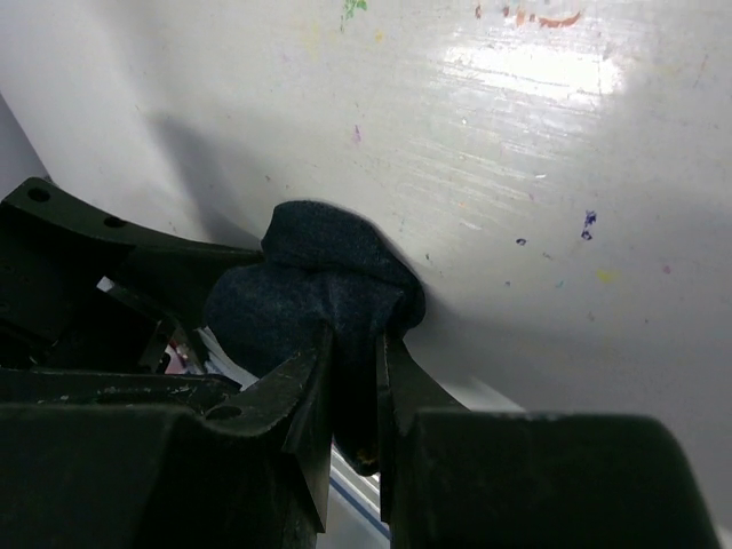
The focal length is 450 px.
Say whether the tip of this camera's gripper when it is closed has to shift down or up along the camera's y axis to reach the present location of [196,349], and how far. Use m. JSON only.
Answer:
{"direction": "down", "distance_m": 0.050}

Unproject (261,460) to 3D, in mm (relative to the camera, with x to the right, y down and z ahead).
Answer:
(-13, 21, 50)

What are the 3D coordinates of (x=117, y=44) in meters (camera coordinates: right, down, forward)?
(-0.115, -0.102, 0.198)

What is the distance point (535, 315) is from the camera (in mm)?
108

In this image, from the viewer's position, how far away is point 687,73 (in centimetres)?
6.3

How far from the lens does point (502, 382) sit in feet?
0.43

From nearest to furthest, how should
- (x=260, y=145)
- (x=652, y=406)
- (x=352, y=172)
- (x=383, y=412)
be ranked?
(x=383, y=412) → (x=652, y=406) → (x=352, y=172) → (x=260, y=145)

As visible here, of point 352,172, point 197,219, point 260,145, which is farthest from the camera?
point 197,219

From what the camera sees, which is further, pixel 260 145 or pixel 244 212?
pixel 244 212

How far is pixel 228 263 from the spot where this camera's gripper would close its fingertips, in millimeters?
77

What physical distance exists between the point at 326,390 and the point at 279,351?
0.06m

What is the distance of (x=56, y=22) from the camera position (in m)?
0.24

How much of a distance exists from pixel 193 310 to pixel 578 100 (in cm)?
19.6

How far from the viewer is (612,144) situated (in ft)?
0.25

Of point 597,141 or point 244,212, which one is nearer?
point 597,141

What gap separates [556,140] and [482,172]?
1.9cm

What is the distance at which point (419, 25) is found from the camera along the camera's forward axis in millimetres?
89

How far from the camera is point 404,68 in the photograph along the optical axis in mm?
97

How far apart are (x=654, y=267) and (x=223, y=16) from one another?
133mm

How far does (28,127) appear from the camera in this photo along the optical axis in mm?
478

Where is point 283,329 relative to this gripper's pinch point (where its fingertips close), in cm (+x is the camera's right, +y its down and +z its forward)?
(-2.6, 0.1, 0.3)

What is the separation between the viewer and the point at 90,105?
0.899ft

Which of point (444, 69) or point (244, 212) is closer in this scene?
point (444, 69)

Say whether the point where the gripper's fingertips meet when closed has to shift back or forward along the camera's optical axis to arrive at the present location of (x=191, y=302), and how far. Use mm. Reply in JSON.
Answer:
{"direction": "forward", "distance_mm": 67}

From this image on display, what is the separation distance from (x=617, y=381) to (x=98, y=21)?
24.5cm

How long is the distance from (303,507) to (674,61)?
9.1 cm

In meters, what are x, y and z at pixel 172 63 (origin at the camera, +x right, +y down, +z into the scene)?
(-0.078, -0.080, 0.171)
